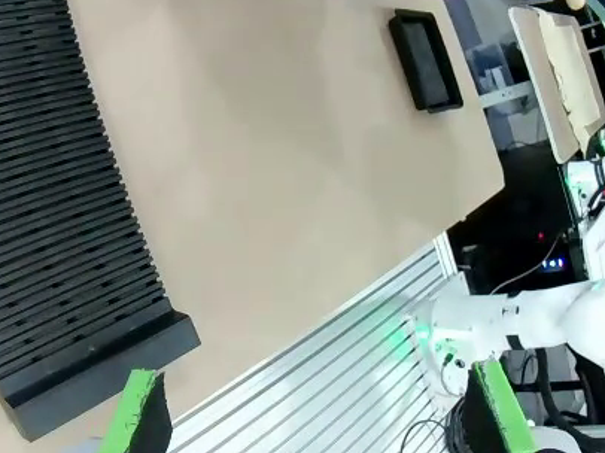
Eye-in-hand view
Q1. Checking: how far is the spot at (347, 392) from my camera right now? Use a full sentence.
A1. The distance between the lens and the spot at (347, 392) is 88 cm.

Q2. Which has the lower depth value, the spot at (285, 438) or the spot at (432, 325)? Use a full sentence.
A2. Checking the spot at (285, 438) against the spot at (432, 325), the one with less depth is the spot at (285, 438).

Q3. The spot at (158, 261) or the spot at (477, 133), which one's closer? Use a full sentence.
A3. Comparing the spot at (477, 133) and the spot at (158, 261), the smaller distance from the camera belongs to the spot at (158, 261).

